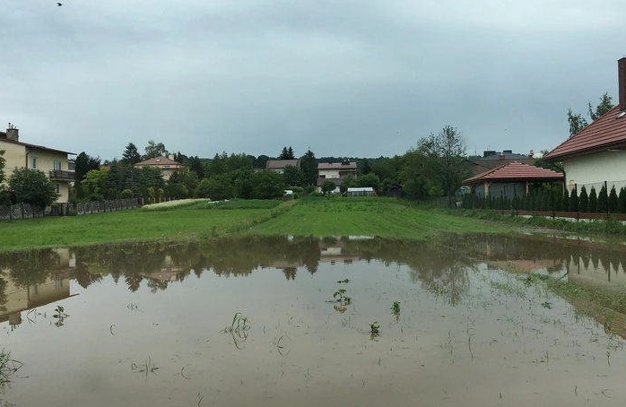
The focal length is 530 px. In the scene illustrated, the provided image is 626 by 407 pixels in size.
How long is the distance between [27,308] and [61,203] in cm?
4557

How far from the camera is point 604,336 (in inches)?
235

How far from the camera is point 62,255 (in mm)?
16712

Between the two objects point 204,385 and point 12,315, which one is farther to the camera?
point 12,315

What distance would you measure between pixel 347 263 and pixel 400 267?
175 centimetres

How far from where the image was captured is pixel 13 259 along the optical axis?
1570 centimetres

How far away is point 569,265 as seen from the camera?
12.0 metres

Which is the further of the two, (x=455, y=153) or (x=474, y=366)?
(x=455, y=153)

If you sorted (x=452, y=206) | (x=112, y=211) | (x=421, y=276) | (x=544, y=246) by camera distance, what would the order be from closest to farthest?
(x=421, y=276) < (x=544, y=246) < (x=452, y=206) < (x=112, y=211)

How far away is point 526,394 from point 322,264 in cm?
940

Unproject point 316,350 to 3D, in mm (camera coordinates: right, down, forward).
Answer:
(36, 1603, 5782)

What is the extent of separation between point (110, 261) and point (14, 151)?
39.5 meters

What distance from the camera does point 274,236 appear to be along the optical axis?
22.9 metres

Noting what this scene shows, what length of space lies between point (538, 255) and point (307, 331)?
31.8ft

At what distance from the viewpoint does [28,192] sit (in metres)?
42.4

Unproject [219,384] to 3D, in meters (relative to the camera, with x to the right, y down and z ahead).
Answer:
(-0.85, 1.64, 4.85)

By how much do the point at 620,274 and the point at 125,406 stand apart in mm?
9721

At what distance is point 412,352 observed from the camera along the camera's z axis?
5593 millimetres

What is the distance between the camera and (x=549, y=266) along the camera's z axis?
39.3 ft

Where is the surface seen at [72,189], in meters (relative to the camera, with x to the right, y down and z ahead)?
(-26.63, -1.54, 59.33)

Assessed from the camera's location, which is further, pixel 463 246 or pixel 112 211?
pixel 112 211

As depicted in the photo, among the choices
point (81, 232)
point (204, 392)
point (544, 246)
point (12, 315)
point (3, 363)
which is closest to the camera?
point (204, 392)

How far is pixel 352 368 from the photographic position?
519 centimetres
